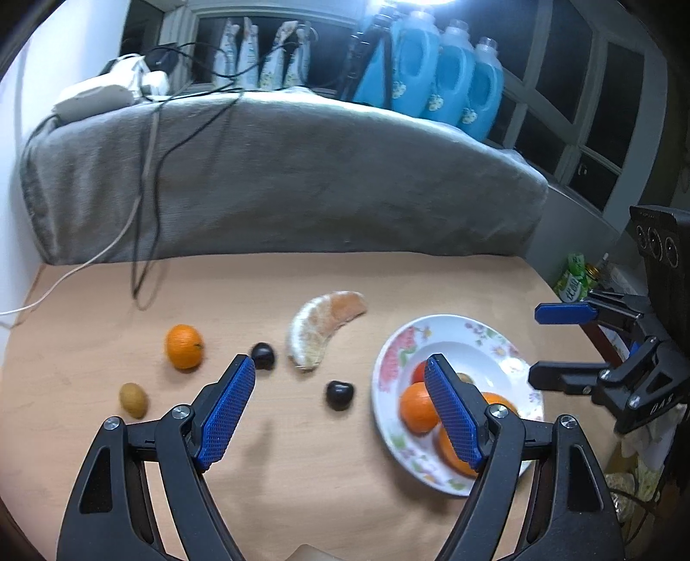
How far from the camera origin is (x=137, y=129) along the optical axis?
0.17 meters

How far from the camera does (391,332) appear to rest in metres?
0.27

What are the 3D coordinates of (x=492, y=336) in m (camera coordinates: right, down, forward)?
(0.164, 0.053, 0.250)

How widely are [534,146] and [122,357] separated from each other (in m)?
1.92

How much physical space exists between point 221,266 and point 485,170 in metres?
0.38

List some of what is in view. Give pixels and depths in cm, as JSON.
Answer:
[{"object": "peeled citrus segment", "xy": [324, 328], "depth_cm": 24.6}, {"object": "small olive-brown fruit", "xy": [134, 399], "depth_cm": 14.4}]

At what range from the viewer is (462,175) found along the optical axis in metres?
0.31

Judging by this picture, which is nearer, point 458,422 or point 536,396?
point 458,422

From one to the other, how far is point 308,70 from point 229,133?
21.80 inches

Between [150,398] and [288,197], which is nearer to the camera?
[150,398]

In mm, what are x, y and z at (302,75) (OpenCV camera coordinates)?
(-99, -564, 537)

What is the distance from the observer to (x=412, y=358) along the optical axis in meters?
0.23

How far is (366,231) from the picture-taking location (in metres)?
0.34

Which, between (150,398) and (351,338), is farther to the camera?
(351,338)

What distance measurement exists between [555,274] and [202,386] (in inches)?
34.32

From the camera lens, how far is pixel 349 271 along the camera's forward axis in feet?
1.08

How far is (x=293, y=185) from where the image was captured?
27.3cm

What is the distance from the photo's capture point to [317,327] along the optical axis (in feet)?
0.79
